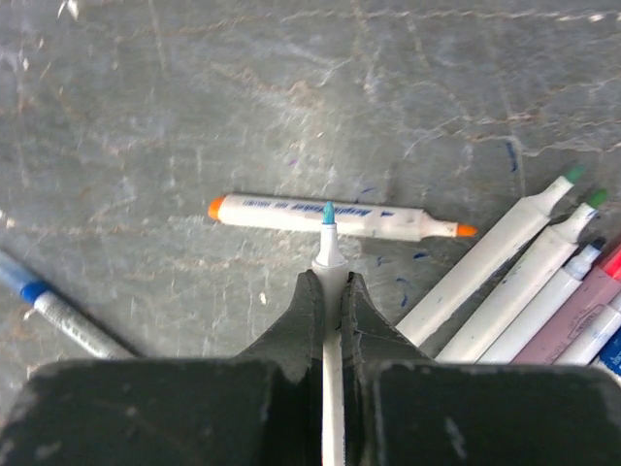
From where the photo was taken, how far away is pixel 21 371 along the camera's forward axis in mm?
288

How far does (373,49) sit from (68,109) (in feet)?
0.507

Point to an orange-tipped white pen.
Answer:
(339, 217)

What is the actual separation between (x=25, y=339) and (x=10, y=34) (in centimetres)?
17.9

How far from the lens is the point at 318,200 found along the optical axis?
179 mm

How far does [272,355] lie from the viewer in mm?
78

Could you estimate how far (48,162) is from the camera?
0.751ft

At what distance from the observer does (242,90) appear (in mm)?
179

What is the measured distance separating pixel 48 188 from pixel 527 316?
0.244 metres

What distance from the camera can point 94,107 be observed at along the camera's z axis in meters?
0.208

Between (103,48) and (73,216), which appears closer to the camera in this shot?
(103,48)

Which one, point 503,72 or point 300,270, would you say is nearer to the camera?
point 503,72

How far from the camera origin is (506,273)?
0.519 feet

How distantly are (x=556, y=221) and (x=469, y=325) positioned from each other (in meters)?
0.053

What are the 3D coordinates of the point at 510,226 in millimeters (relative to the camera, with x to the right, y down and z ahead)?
(74, -2, 150)

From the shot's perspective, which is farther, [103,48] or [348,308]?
[103,48]

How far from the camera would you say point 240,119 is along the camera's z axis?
0.182 m

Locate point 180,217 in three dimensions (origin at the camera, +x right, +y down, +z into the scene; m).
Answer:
(-0.062, -0.007, 0.207)
